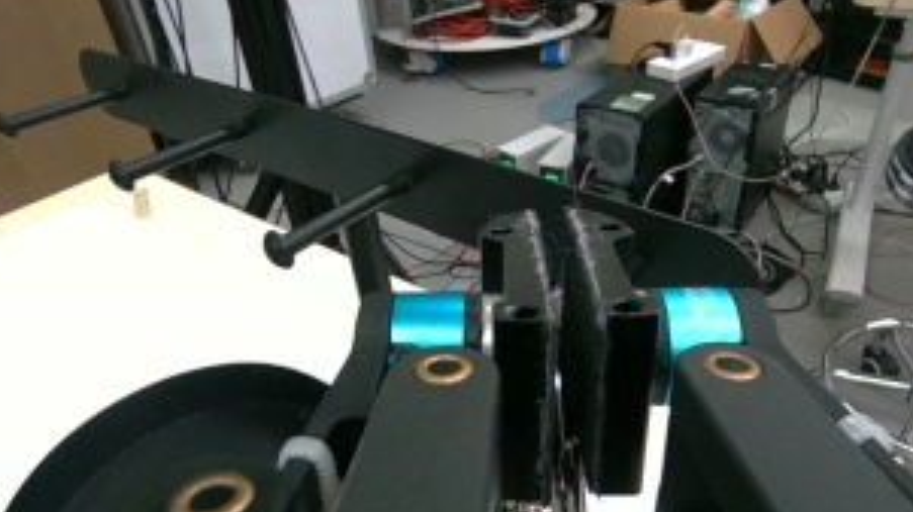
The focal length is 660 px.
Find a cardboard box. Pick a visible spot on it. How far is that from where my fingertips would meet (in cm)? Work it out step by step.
Where the fingertips would meet: at (549, 343), depth: about 11.2 cm
Cardboard box: at (778, 37), depth: about 218.8 cm
Ahead = object depth - fingertip depth = 218.8 - 11.2 = 207.6 cm
Right of the fingertips: about 92.9 cm
Down from the fingertips: about -90.0 cm
Total distance = sqrt(ahead^2 + right^2 + down^2) = sqrt(207.6^2 + 92.9^2 + (-90.0)^2) = 244.6 cm
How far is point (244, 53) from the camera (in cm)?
130.3
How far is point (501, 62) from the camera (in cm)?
281.6
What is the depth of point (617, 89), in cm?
151.7
